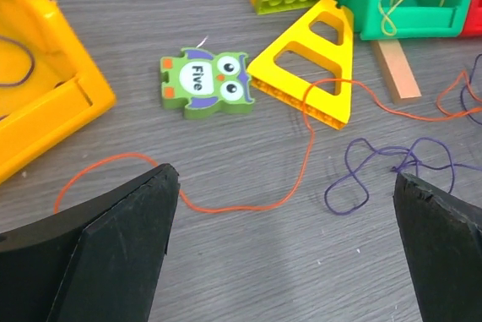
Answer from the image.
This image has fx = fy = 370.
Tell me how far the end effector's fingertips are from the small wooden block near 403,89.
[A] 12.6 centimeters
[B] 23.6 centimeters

[B]

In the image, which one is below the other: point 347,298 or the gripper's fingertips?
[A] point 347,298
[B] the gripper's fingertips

[A]

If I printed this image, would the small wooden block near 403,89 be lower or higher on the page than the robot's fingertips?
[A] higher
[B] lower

[A]

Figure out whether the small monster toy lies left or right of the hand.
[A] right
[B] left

[B]

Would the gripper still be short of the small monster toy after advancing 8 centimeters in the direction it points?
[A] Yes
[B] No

[A]

